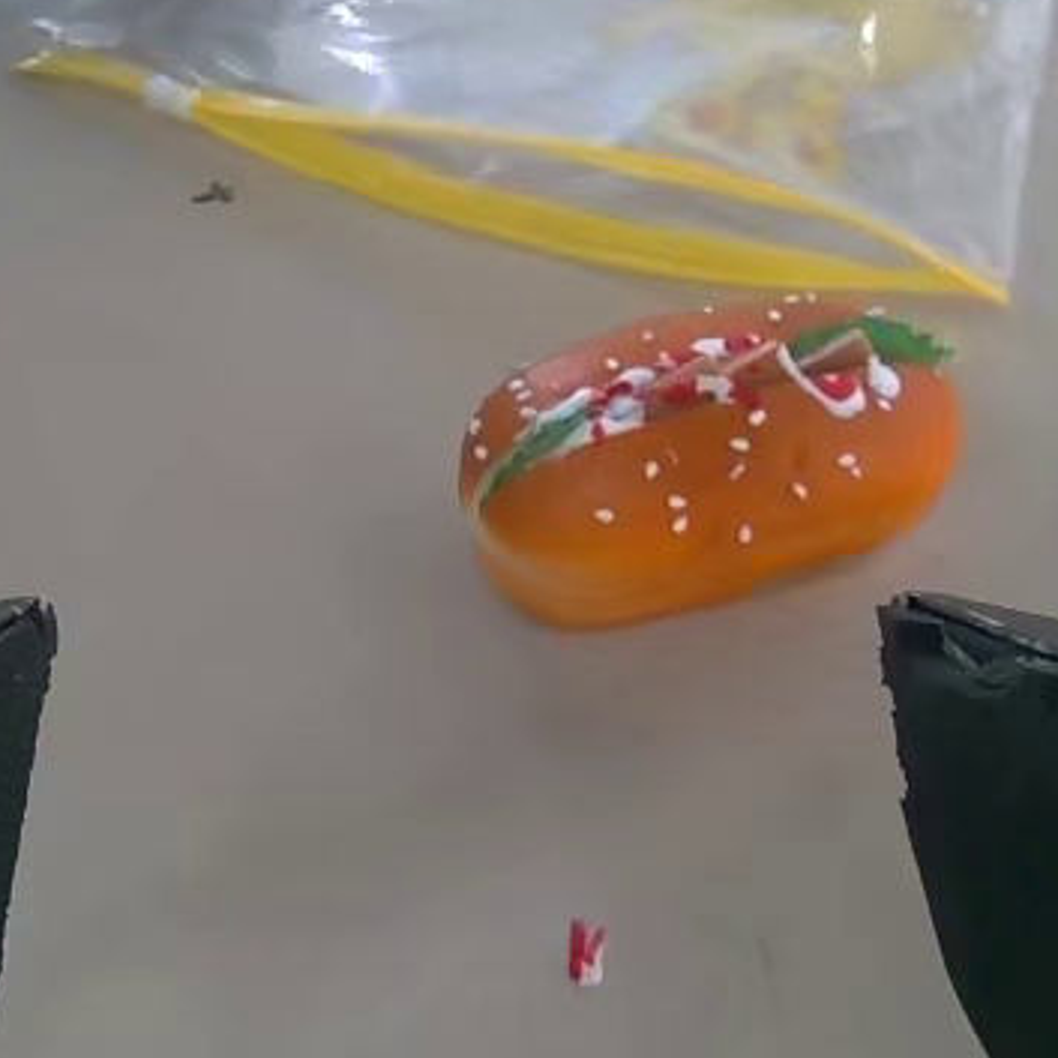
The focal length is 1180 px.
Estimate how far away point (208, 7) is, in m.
0.307
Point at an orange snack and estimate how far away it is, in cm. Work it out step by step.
Location: (690, 460)
Opposite edges: (466, 507), (953, 403)
Apparent size = √((953 − 466)² + (507 − 403)²) = 498 px
Real size ≈ 7.8 cm
Distance from the camera = focal length × real size / apparent size = 1180 × 7.8 / 498 = 18.5 cm
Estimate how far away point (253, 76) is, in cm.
29.1
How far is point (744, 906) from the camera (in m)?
0.174
